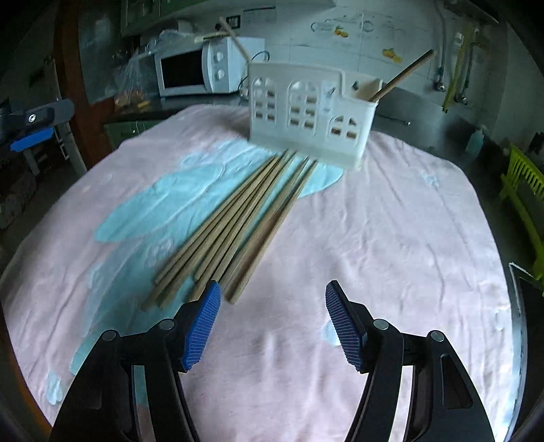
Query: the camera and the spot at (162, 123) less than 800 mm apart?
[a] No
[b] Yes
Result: [b]
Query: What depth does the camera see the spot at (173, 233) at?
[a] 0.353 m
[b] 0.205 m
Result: [b]
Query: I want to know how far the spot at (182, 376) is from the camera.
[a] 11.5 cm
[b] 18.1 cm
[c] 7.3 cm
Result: [a]
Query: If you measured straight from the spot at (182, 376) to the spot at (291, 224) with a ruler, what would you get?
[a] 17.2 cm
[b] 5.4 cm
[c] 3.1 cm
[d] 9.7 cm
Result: [a]
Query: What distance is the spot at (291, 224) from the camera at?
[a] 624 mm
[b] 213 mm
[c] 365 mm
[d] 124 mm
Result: [b]
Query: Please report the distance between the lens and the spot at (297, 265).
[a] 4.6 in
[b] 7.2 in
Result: [b]
